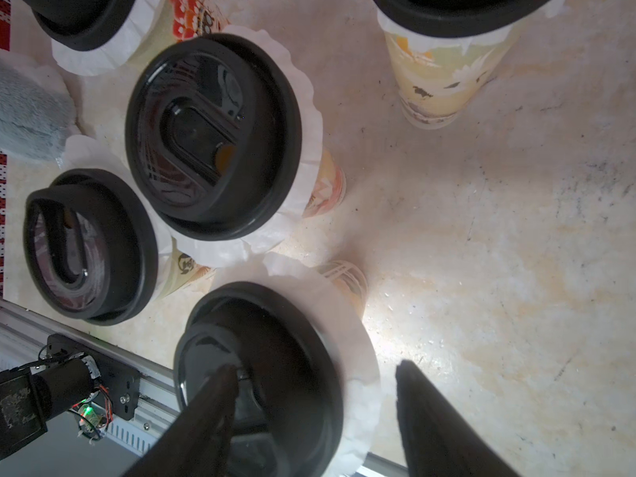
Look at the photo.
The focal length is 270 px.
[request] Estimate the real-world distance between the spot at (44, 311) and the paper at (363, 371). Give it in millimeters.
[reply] approx. 608 mm
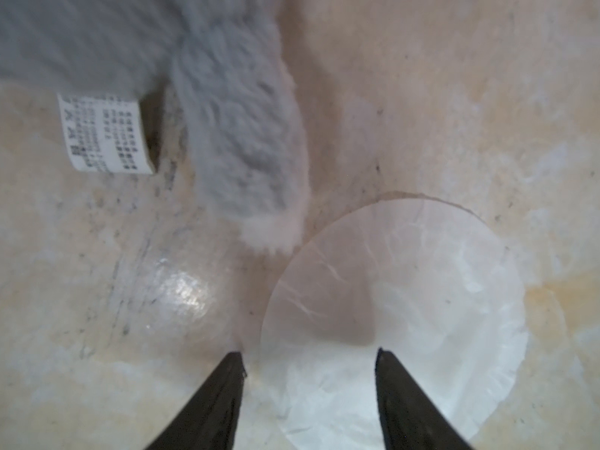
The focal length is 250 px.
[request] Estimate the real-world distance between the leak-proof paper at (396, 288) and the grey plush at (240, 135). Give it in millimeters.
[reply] approx. 83 mm
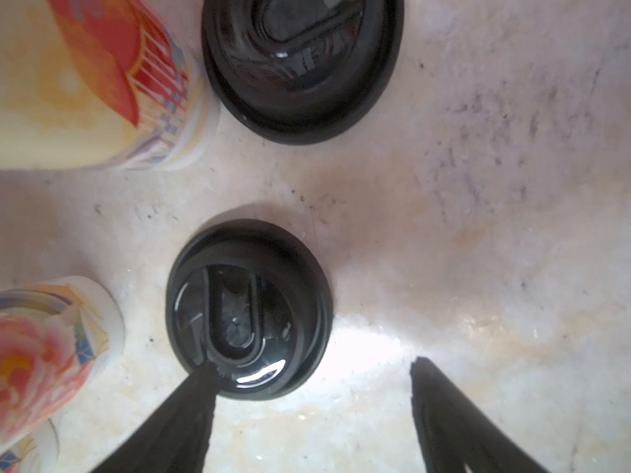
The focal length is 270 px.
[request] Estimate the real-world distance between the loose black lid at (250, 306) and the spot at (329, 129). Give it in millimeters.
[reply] approx. 83 mm
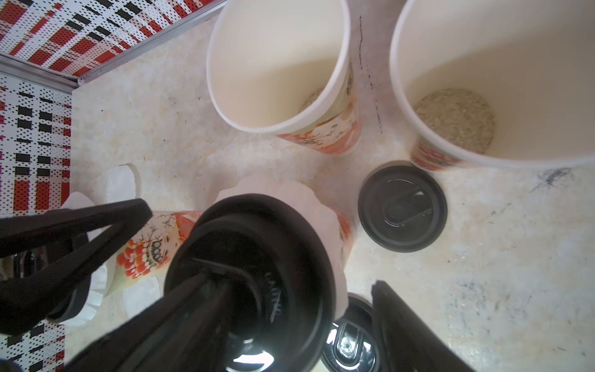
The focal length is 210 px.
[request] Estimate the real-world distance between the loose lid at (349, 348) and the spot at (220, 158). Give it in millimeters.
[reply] approx. 305 mm
